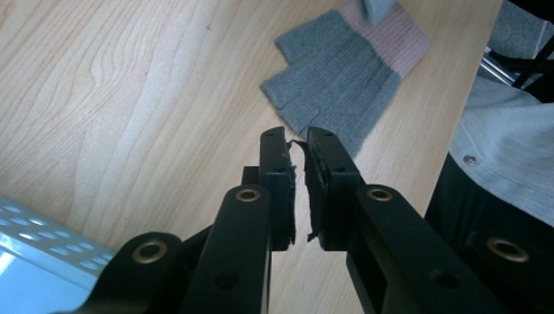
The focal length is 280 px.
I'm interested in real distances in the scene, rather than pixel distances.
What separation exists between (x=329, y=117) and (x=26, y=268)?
0.231 metres

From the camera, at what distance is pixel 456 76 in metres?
0.274

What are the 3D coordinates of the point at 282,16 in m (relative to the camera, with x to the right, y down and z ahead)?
(0.005, -0.122, 0.244)

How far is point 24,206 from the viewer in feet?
0.587

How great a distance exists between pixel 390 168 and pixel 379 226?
0.190 m

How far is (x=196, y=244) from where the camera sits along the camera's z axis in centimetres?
6.9

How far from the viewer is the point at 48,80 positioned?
0.196m

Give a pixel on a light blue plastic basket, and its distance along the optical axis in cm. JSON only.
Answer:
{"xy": [32, 261], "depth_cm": 10.7}

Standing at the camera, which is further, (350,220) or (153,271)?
(350,220)

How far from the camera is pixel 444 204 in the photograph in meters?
0.263

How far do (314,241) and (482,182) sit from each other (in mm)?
173

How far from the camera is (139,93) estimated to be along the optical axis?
0.207 metres

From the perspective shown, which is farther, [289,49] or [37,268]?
[289,49]

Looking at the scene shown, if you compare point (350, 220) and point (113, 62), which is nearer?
point (350, 220)

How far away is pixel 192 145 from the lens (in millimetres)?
208

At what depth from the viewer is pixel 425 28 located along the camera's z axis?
0.276m

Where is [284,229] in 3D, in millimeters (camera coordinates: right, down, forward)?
(2, 22, 87)

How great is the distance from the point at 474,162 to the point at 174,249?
294mm
